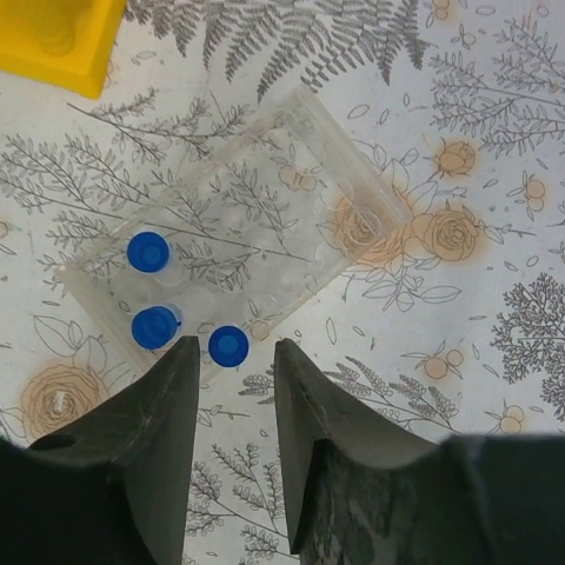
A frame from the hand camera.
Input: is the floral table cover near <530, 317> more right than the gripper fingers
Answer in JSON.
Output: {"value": true}
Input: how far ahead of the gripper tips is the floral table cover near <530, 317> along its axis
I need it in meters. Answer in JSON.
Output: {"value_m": 0.072}
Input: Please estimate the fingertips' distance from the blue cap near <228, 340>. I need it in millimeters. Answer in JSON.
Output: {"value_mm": 6}
